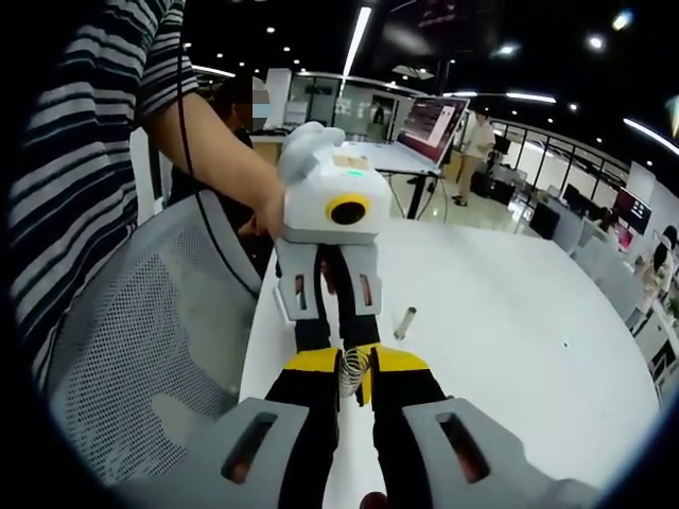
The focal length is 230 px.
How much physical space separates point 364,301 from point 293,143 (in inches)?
4.92

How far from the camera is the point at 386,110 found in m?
4.539

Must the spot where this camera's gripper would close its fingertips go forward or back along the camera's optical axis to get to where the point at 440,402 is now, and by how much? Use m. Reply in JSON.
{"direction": "back", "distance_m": 0.070}

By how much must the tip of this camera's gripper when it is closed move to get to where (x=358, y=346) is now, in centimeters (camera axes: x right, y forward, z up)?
(0.3, 2.8, -0.7)

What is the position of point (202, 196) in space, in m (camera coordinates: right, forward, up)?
(-0.188, 0.239, 0.071)

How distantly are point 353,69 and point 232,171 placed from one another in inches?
223.17

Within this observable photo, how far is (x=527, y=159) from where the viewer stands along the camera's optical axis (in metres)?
3.632

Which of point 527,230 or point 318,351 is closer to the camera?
point 318,351

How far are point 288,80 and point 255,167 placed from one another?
5.588 m

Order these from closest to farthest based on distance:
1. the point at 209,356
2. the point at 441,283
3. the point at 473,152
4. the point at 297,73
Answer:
1. the point at 209,356
2. the point at 441,283
3. the point at 473,152
4. the point at 297,73

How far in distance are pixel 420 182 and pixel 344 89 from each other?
16.364 ft

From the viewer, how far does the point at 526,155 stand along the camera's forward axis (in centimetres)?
364.4

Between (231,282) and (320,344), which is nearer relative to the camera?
(320,344)

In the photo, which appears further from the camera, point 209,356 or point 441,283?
point 441,283

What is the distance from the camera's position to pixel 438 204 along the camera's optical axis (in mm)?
3095

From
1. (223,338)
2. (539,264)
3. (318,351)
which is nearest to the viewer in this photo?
(318,351)

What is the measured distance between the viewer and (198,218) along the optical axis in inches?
9.40

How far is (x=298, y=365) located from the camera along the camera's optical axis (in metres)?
0.086

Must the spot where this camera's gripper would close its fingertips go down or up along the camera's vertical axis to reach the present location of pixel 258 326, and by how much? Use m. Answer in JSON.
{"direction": "down", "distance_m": 0.040}

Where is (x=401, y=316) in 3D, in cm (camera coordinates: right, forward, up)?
(8.3, 33.4, -10.1)

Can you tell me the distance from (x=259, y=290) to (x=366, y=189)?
0.917ft

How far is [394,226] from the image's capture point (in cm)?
59.5

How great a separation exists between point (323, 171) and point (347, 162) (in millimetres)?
18

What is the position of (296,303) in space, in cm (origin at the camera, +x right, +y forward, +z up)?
(-3.6, 15.3, -3.7)

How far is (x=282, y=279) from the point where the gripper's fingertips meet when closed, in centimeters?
7.3

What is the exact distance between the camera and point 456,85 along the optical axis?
3634 mm

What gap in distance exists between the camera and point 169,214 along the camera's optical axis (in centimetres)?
19.2
